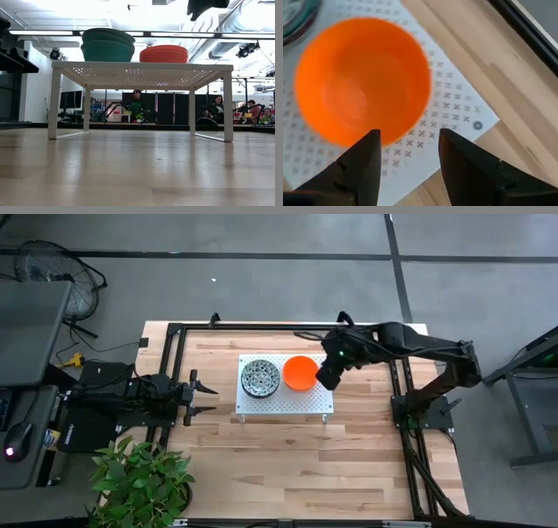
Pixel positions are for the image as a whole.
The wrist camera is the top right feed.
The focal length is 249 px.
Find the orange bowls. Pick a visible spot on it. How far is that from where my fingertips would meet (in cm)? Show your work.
Where the fingertips would meet: at (413, 139), depth ≈ 10.9 cm
Orange bowls: at (362, 84), depth ≈ 25.2 cm
Ahead = object depth − fingertip depth = 25.2 − 10.9 = 14.3 cm
Right of the fingertips ≈ -3.8 cm
Down from the fingertips ≈ -3.1 cm
Straight-line distance = √(ahead² + right² + down²) = √(14.3² + (-3.8)² + (-3.1)²) = 15.1 cm
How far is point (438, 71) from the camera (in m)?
0.277
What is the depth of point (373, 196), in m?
0.083
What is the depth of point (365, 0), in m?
0.297
